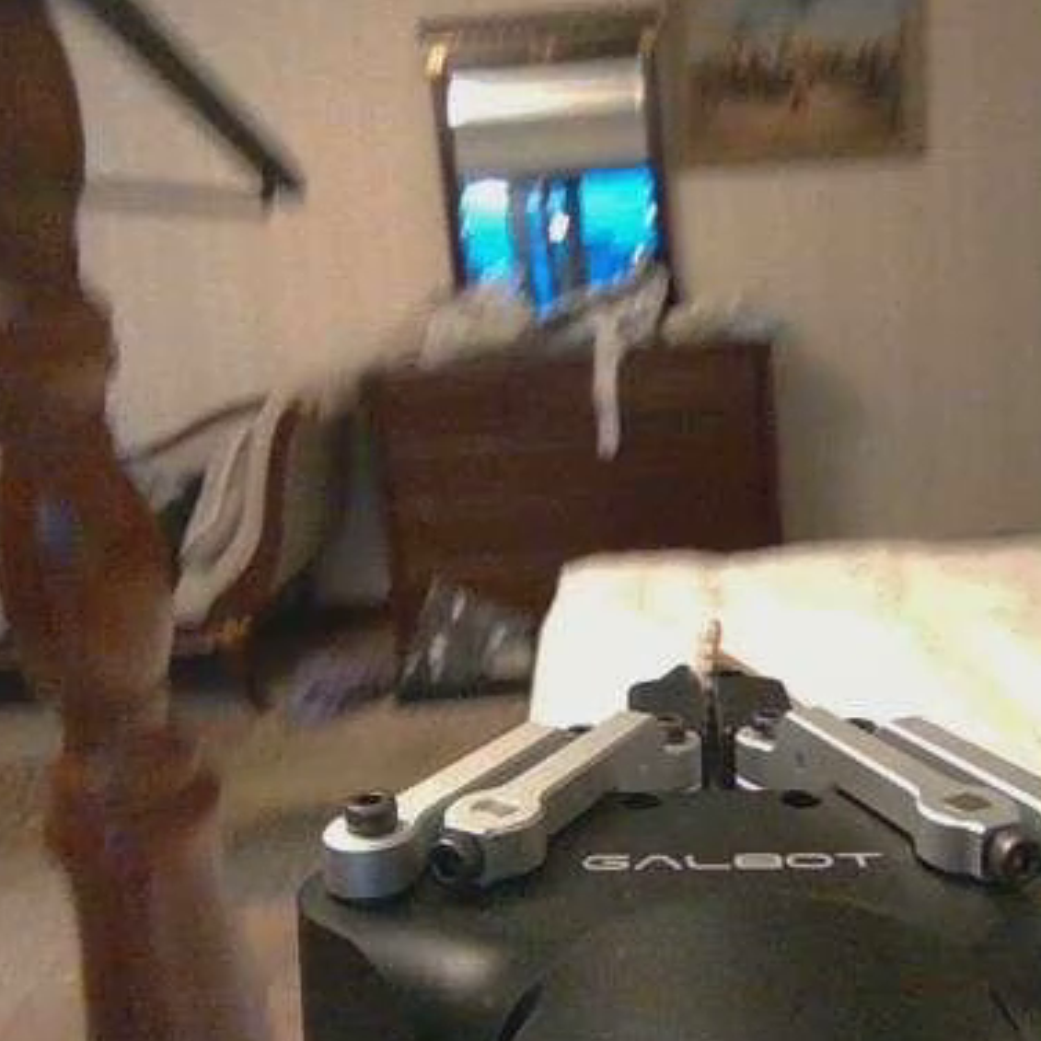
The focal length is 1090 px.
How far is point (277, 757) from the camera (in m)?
2.676
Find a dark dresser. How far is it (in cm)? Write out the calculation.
Pixel: (503, 490)
Endpoints: (384, 506), (775, 456)
Span in the image = sqrt((775 - 384)**2 + (506 - 456)**2) = 394 px
Actual span ~ 114.7 cm
Depth = focal length * actual span / span in the image = 1090 * 114.7 / 394 = 317.3 cm
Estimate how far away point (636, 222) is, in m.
3.518
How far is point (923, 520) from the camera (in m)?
3.764
